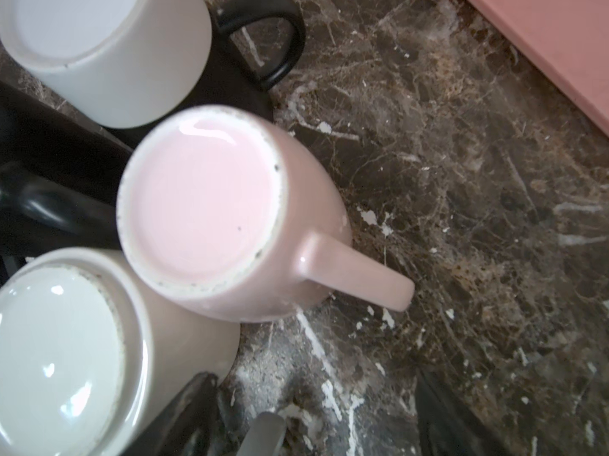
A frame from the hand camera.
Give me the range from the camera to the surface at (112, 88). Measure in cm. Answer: About 11.3 centimetres.
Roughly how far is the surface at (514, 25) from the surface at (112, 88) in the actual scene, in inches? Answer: Roughly 8.7 inches.
